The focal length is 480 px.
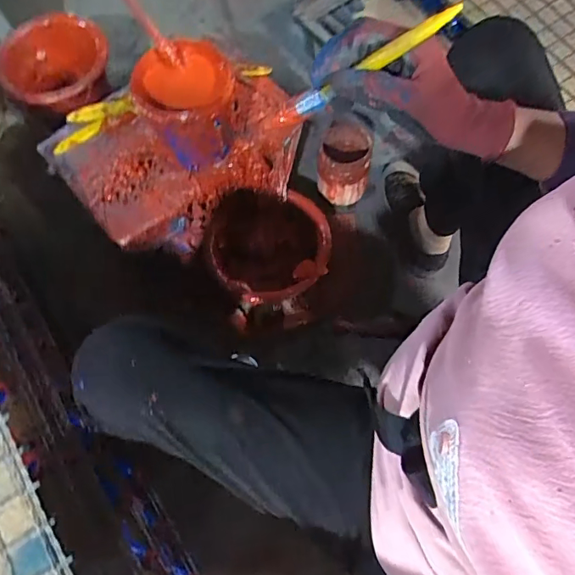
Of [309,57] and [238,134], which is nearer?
[238,134]

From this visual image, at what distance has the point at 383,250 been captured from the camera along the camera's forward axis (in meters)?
0.947

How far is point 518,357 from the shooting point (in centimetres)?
26.1

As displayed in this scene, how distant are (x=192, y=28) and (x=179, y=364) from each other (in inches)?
41.61

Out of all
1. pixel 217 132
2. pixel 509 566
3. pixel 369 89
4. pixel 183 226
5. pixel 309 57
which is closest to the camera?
pixel 509 566

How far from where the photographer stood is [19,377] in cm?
57.6

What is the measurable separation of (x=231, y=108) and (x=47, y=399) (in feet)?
1.628

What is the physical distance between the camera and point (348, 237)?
973 millimetres

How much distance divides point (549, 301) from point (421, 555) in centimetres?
25.3

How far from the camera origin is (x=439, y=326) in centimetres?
42.1

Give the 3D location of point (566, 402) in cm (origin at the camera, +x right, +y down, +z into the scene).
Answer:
(12.7, 5.2, 21.7)

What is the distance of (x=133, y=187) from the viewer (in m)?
0.808

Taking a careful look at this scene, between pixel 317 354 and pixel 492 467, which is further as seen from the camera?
pixel 317 354

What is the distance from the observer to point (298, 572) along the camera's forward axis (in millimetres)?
757

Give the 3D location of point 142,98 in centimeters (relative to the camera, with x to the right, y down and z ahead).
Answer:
(-21.2, -27.4, 72.6)

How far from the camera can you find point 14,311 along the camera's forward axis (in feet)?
2.420

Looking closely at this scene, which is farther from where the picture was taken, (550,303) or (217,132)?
(217,132)

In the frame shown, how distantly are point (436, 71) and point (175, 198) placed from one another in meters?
0.506

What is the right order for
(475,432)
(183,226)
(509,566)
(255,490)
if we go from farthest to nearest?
(183,226), (255,490), (475,432), (509,566)

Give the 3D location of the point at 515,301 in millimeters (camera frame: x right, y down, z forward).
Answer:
(133, 8, 281)

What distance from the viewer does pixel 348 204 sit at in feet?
3.389

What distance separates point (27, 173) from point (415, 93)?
93.8 cm

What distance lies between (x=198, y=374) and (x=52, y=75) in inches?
34.30
